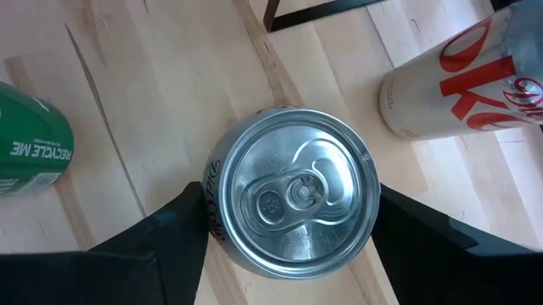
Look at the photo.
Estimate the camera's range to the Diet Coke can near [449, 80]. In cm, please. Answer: 15.7
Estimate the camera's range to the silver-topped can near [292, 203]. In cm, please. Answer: 8.9
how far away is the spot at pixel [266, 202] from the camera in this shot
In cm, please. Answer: 8.9
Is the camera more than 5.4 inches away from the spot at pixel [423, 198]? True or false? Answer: true
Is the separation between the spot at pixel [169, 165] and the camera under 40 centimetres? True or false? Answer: true
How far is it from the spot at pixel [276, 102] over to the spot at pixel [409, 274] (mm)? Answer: 160
